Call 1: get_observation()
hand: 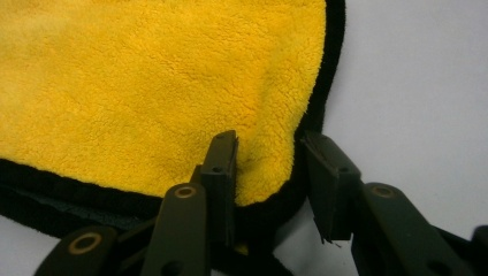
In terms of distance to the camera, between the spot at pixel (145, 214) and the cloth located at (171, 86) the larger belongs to the cloth located at (171, 86).
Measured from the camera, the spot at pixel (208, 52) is 13cm away.
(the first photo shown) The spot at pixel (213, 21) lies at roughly 15cm from the camera.
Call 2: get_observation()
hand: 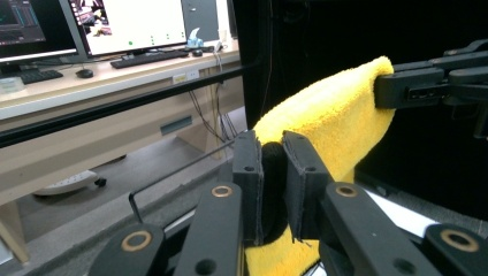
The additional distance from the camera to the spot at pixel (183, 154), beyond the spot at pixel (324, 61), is 56cm.
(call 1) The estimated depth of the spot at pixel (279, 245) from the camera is 9cm.
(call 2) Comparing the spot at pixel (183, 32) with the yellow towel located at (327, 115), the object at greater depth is the spot at pixel (183, 32).
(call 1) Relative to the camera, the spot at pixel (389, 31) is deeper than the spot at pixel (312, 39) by 2cm.
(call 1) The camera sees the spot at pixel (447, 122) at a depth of 11cm.
